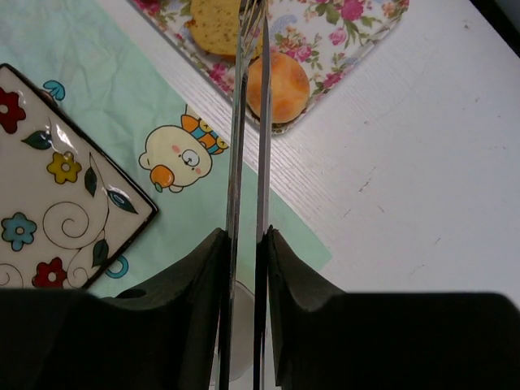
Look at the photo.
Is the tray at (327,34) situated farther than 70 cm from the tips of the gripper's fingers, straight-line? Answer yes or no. no
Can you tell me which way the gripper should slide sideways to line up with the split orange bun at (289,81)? right
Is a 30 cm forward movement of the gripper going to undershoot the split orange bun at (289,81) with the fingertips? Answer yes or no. no
